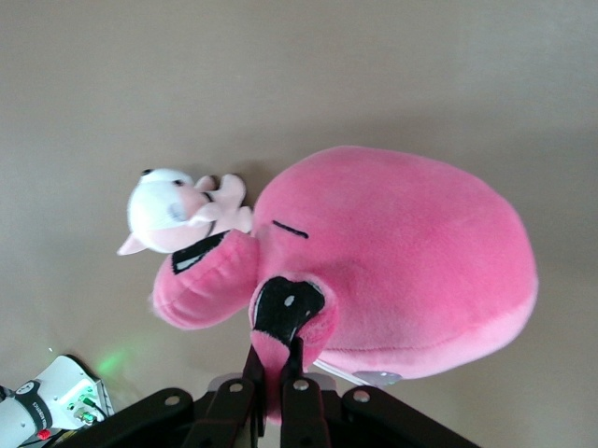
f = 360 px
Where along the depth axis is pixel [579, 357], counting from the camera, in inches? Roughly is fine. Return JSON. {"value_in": 18}
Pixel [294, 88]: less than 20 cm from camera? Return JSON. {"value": false}
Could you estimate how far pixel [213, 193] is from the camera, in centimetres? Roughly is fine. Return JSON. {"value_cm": 53}
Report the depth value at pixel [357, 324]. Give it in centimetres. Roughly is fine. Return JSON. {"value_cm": 18}
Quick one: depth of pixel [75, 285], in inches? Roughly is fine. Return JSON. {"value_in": 34}
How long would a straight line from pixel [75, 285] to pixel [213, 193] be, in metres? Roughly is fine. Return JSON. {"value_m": 0.57}
